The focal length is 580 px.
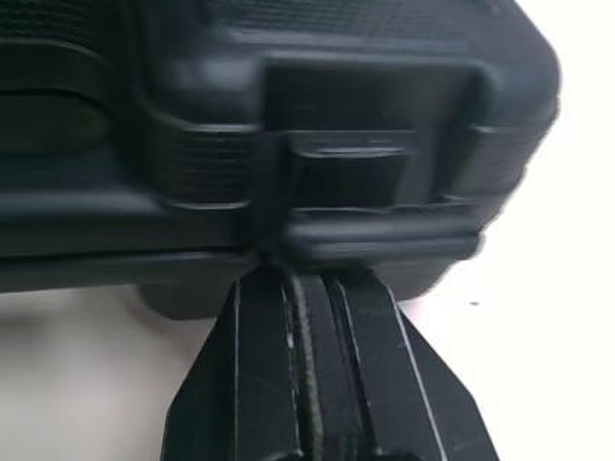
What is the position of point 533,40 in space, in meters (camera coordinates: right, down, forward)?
(0.031, -0.026, 0.083)

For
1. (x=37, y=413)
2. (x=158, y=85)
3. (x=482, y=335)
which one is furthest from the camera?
(x=482, y=335)

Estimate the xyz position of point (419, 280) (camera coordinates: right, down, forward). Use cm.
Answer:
(1.7, 0.8, 9.2)

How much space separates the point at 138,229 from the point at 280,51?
2.8cm

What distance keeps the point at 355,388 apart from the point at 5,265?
47mm

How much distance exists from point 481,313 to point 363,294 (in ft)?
0.217

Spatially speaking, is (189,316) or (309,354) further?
(189,316)

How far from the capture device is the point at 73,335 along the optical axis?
0.100 m

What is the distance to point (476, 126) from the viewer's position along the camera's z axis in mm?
74

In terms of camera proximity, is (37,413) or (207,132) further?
(37,413)

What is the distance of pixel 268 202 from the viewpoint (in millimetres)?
74

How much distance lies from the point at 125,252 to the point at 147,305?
3.3cm

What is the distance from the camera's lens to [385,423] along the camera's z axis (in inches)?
2.32

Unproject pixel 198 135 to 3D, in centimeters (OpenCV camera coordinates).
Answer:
(-1.2, -1.1, 6.5)

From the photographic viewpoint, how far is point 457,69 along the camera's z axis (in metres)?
0.071

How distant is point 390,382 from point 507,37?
0.049 metres

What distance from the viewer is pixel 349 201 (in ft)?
0.250

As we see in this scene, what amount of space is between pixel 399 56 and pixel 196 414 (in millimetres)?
46

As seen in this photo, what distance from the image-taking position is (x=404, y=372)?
64 millimetres

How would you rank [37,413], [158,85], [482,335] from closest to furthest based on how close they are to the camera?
1. [158,85]
2. [37,413]
3. [482,335]

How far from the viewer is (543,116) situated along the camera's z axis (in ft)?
0.263

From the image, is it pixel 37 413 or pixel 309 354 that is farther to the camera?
pixel 37 413

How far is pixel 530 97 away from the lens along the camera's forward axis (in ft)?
0.253
